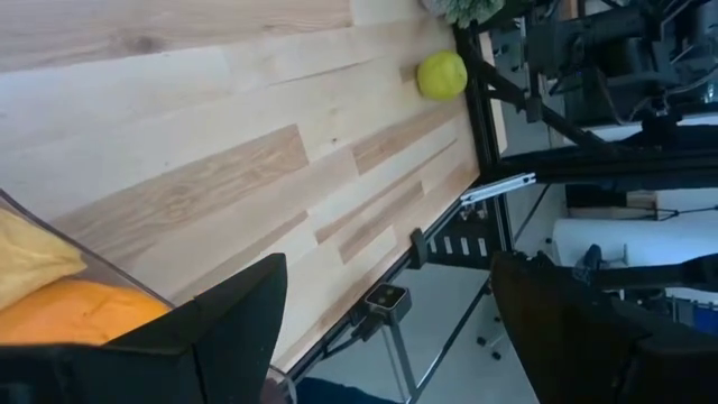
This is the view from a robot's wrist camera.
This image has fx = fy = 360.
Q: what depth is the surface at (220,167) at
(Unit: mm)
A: about 322 mm
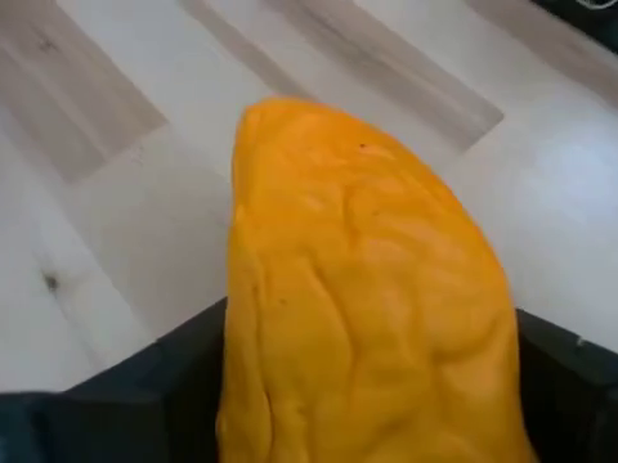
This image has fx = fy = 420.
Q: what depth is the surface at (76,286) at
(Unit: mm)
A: about 116 mm
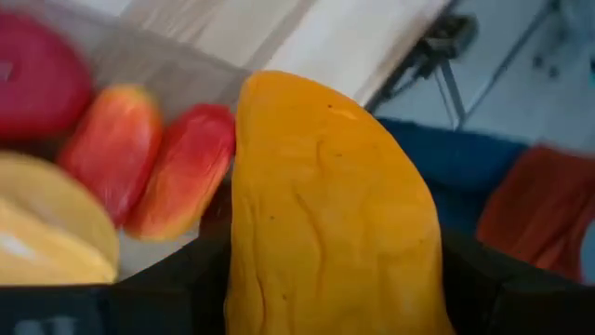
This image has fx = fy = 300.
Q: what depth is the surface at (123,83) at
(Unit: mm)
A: about 221 mm
